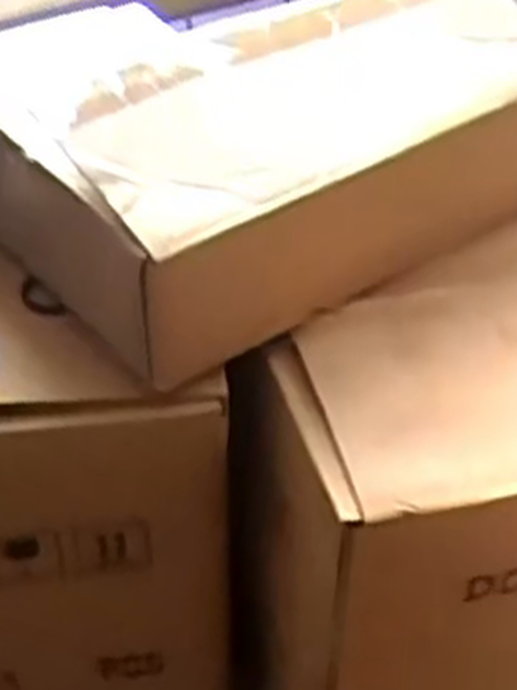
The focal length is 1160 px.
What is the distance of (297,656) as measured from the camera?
63.3 cm

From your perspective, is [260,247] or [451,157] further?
[451,157]

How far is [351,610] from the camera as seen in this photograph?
56.5 centimetres

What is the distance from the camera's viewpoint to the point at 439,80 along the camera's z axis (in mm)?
650

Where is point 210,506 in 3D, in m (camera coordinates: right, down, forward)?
(-0.026, 0.087, 0.619)

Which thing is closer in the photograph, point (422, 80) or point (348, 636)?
point (348, 636)

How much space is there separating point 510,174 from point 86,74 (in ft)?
0.751

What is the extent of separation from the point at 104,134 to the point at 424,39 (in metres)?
0.191

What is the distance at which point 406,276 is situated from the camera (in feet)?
2.039

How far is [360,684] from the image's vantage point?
1.990 ft

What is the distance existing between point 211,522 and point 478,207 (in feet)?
0.733

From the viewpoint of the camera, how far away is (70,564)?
0.624m

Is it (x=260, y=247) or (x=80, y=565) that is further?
(x=80, y=565)

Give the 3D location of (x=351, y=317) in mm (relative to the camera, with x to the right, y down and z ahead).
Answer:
(48, -14, 604)

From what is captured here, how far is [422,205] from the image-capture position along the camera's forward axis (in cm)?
60.9

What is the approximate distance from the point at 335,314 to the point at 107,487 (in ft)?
0.479

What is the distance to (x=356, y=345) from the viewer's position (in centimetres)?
59.1

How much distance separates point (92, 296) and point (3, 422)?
0.074 m

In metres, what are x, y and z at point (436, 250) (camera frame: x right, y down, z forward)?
(0.096, -0.050, 0.636)

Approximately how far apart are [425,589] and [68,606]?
0.687ft

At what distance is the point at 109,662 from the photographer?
69.0cm
